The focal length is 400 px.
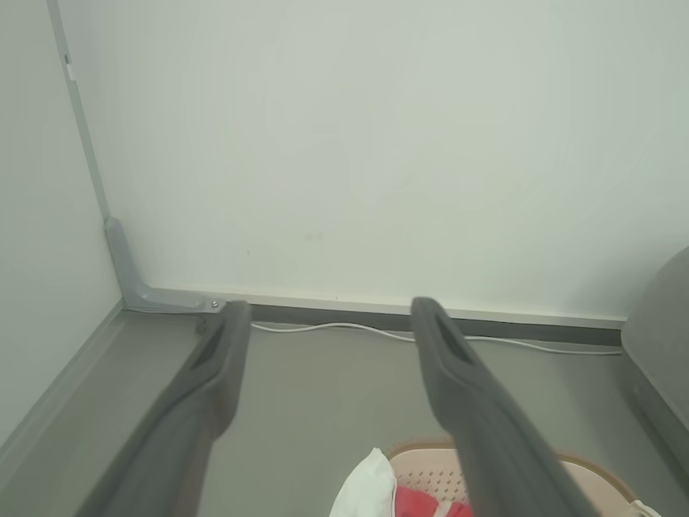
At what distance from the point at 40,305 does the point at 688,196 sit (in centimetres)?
109.9

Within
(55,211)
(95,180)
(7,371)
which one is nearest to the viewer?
(7,371)

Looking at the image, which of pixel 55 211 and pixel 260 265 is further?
pixel 260 265

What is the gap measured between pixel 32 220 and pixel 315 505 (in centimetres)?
57.7

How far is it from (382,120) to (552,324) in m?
0.57

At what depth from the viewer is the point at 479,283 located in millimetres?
834

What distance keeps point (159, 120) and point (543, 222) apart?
70.6 cm

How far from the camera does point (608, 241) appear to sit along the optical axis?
770 millimetres

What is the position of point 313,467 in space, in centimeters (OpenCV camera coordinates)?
(-4.7, 31.8, 59.9)

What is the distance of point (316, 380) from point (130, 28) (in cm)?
65.8

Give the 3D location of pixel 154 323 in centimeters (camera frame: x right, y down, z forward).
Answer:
(-41.6, 14.2, 87.4)

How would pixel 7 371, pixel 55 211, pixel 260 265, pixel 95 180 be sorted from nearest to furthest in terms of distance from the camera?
pixel 7 371 < pixel 55 211 < pixel 95 180 < pixel 260 265

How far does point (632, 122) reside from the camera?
0.66 m

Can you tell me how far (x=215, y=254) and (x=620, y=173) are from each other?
764 mm

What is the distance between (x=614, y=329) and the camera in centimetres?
86.4

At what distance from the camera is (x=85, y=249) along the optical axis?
2.292 ft

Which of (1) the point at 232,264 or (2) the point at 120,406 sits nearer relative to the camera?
(2) the point at 120,406

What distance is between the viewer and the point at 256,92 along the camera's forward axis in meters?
0.66

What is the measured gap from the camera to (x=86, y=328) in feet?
2.33

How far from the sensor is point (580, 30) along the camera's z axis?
59.3 cm

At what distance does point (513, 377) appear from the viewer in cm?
79.0

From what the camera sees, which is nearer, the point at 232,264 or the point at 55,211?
the point at 55,211

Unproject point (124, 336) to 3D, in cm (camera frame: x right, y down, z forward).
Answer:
(-46.5, 16.4, 83.6)
